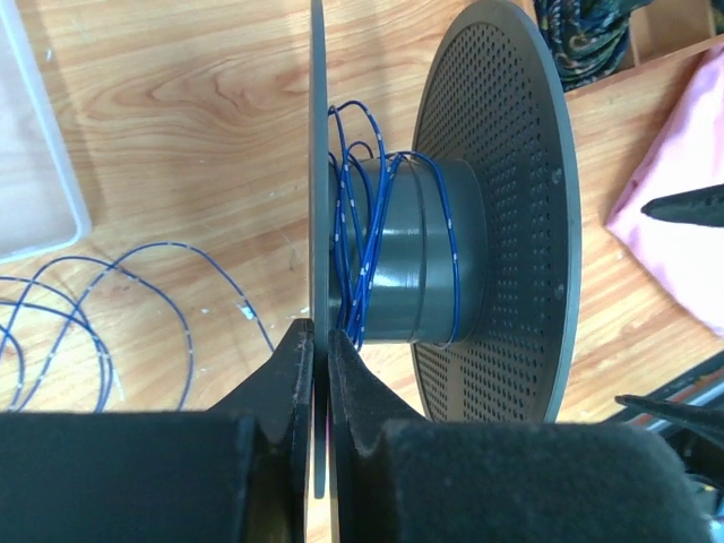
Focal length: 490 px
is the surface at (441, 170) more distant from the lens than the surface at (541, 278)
Yes.
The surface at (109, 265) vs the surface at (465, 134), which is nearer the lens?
The surface at (465, 134).
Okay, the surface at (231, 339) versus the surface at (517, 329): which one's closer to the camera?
The surface at (517, 329).
